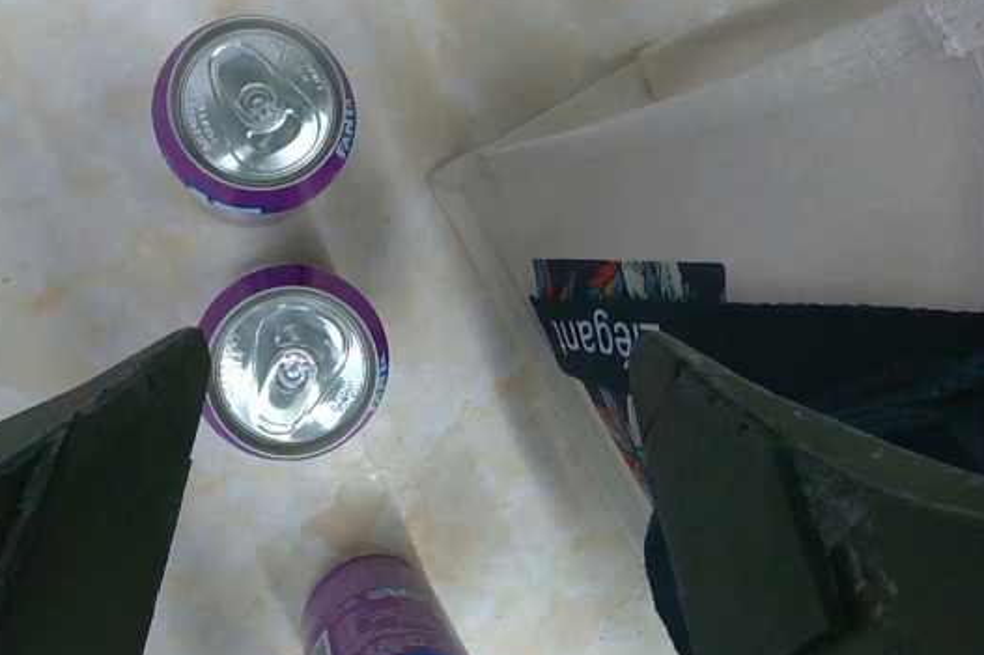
Check whether the purple beverage can at (x=381, y=644) sits less than 30 cm away from the jaw tips.
a) Yes
b) No
a)
